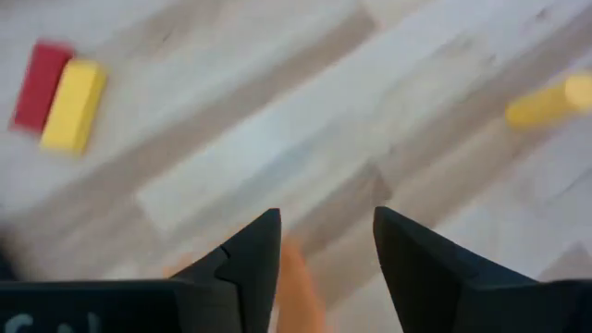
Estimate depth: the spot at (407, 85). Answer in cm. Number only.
28.1

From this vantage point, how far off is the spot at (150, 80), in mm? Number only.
264

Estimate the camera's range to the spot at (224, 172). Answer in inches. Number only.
10.2

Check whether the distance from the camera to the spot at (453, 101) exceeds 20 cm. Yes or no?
yes

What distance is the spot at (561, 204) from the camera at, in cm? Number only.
27.8

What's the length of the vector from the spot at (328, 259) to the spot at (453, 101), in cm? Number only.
18.8

